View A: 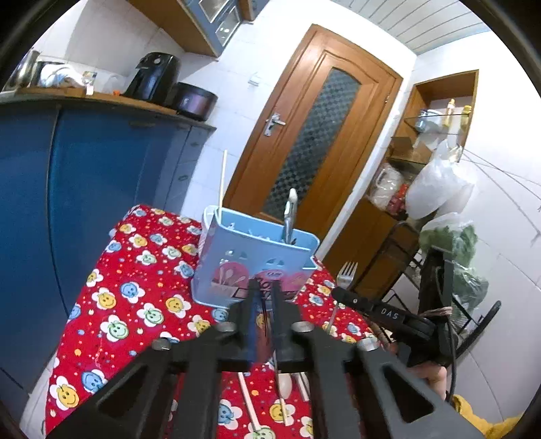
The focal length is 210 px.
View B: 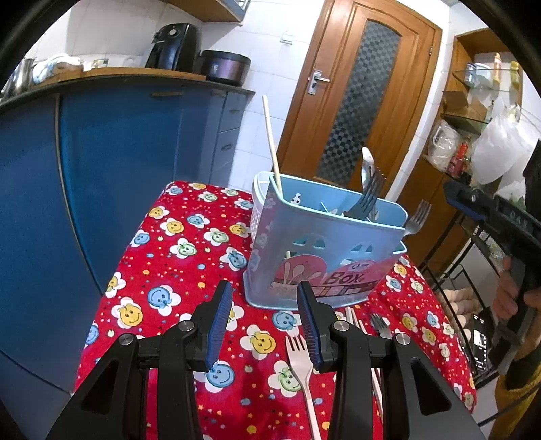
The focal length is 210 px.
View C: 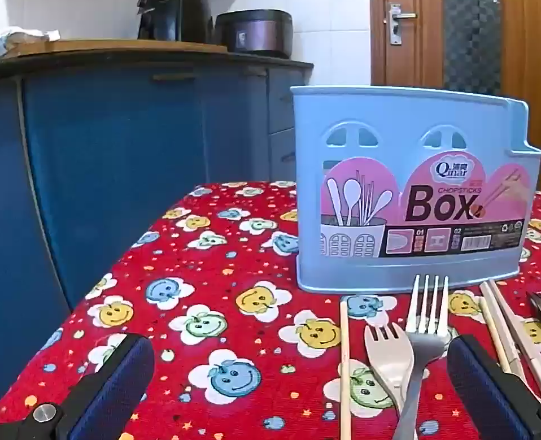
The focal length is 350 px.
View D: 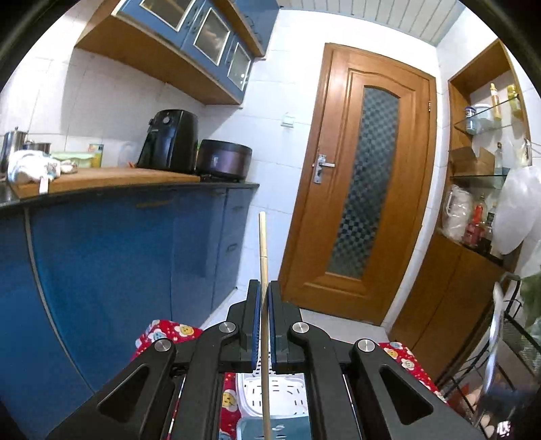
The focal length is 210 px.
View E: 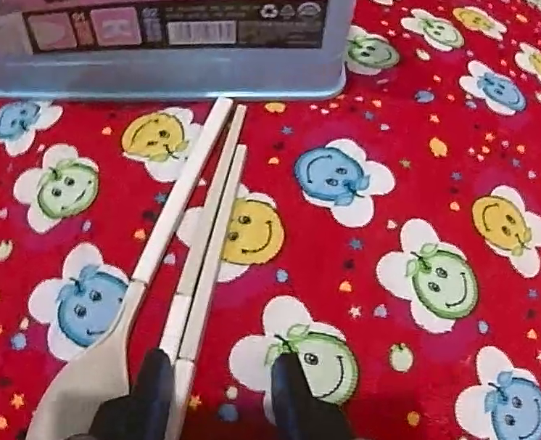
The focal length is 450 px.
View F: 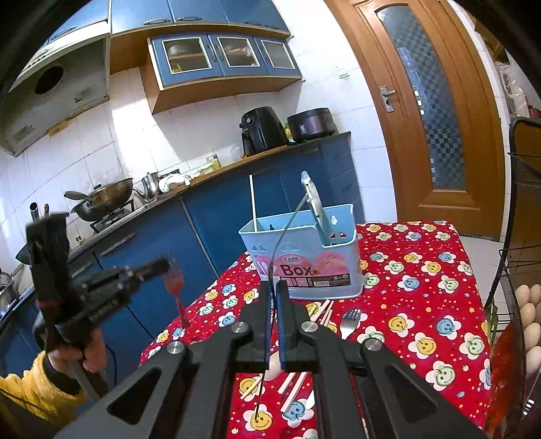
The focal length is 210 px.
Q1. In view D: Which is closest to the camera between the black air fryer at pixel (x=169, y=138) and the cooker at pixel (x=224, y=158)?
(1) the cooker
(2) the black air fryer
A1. 2

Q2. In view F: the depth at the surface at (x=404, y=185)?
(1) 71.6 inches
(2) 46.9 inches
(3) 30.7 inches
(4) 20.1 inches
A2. 2

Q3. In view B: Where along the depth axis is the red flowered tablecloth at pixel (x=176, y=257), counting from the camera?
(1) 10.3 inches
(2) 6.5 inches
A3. 1

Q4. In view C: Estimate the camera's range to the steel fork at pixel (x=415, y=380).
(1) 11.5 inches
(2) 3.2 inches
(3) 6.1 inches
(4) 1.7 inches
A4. 3

